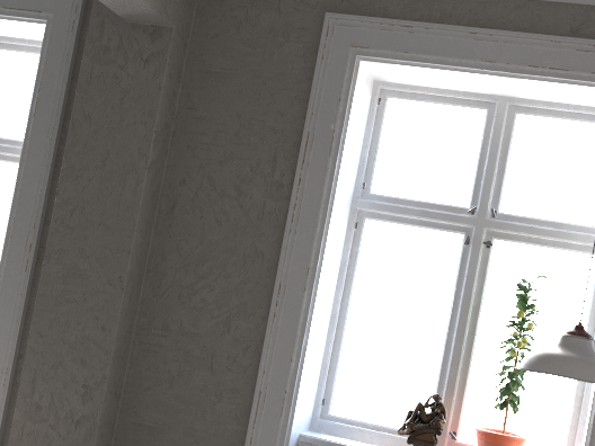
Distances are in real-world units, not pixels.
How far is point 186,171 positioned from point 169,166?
0.32ft

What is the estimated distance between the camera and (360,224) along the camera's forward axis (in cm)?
523

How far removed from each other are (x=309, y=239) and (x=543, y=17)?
4.96ft

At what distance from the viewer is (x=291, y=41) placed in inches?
198

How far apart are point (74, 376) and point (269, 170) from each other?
4.60 feet

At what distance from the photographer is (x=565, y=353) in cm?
349

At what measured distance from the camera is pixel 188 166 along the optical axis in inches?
201

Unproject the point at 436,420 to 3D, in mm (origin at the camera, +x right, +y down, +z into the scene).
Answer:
(678, 964, 4811)

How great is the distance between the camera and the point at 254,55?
16.7 feet

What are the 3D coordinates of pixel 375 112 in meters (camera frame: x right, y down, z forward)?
(0.41, -0.58, 5.27)

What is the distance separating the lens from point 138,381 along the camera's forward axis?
5.02 m

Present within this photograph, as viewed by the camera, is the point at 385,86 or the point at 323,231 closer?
the point at 323,231

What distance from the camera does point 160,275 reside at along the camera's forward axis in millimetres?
5059

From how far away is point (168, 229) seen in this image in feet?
16.7

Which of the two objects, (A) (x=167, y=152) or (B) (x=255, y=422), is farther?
(A) (x=167, y=152)

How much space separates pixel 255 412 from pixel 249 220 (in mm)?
951

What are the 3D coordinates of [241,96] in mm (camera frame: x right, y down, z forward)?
(-280, -634, 5066)

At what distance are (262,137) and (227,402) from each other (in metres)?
1.33

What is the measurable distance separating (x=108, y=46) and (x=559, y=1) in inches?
86.6

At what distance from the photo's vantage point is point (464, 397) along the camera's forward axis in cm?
497

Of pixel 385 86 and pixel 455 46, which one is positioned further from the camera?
pixel 385 86
